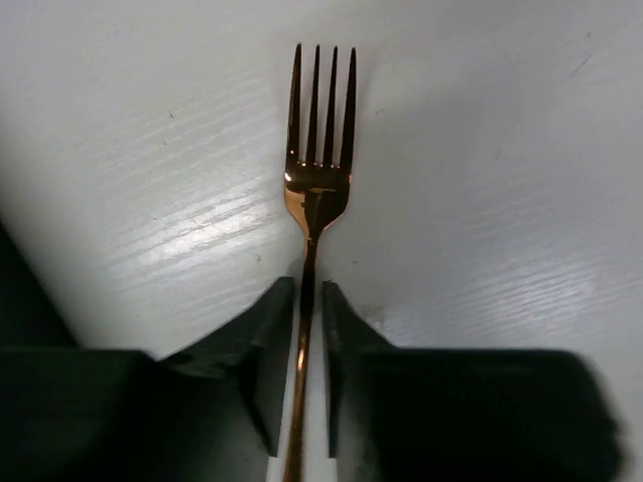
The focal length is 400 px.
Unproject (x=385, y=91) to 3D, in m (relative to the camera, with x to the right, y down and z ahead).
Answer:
(0.021, -0.051, 0.131)

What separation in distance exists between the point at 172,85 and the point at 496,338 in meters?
0.151

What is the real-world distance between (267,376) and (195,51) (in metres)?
0.108

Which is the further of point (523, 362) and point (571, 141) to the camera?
point (571, 141)

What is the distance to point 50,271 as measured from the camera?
15.5 centimetres

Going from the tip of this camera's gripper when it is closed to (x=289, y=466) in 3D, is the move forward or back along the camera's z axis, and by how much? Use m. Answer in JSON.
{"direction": "forward", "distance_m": 0.018}

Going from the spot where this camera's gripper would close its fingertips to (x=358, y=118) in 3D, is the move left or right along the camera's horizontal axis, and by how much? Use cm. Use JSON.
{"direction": "right", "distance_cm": 1.8}

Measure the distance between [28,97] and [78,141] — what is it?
0.022 m

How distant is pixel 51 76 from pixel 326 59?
9.5 cm

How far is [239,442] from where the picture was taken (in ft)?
0.213

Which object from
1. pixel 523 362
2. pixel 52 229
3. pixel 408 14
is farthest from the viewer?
pixel 52 229

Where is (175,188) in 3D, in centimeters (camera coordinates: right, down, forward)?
(-5.3, -2.1, 14.4)

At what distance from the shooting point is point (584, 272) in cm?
14.4

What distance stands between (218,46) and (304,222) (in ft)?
0.214

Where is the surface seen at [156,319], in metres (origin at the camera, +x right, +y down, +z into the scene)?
(-0.066, 0.030, 0.158)

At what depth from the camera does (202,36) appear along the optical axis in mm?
130

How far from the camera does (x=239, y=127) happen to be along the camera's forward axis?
13.6cm

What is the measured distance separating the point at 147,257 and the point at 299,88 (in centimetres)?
8.5

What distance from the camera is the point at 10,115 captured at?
14.0cm

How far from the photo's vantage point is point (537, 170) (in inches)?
5.35

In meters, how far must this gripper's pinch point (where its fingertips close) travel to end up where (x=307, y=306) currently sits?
0.007

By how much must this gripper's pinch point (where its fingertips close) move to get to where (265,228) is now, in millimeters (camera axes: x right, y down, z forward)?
(-14, -23, -4)

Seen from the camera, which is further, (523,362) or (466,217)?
(466,217)

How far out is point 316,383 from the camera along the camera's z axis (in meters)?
0.161

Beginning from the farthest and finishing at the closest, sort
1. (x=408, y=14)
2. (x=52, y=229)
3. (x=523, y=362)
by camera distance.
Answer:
(x=52, y=229), (x=408, y=14), (x=523, y=362)

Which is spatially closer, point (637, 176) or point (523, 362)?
point (523, 362)

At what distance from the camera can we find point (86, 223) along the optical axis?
14.9 centimetres
